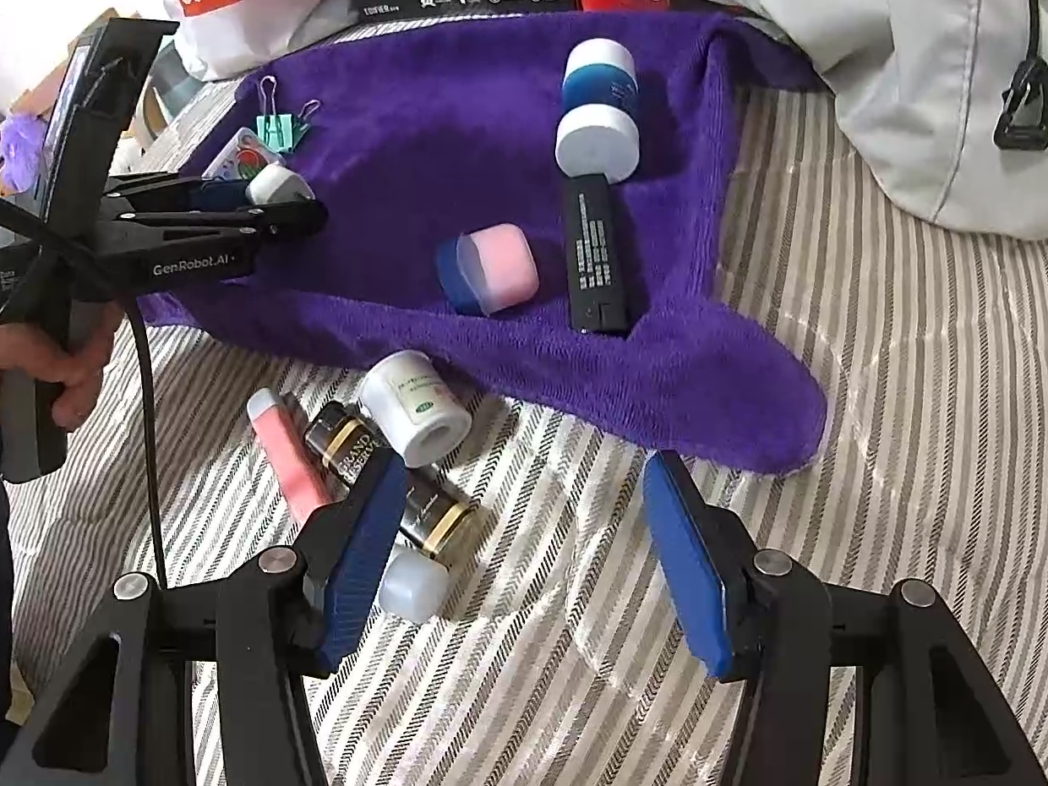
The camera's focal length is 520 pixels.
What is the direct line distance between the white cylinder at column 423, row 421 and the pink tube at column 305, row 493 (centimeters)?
Around 6.0 cm.
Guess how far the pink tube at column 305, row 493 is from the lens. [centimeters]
Around 17.5 cm.
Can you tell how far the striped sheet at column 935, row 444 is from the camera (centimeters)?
Around 13.8 cm.
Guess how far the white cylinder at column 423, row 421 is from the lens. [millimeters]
Around 162 mm.
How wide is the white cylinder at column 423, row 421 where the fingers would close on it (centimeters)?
Around 2.7 cm.
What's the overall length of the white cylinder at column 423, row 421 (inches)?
Around 1.6 in.
